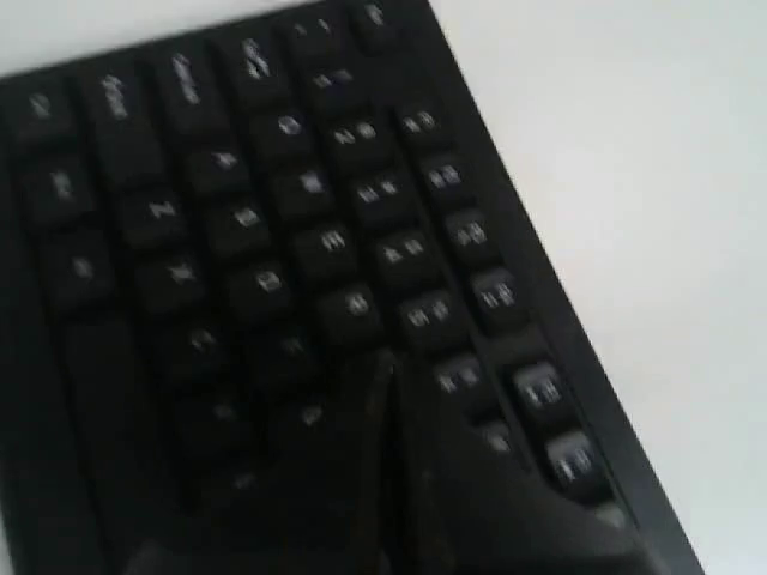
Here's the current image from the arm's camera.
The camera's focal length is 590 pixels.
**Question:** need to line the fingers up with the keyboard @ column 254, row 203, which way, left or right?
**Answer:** left

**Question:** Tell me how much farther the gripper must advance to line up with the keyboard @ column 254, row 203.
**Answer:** around 4.9 centimeters

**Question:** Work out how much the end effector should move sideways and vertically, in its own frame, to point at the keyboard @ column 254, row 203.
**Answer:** 3.4 centimeters to the left; 3.4 centimeters up

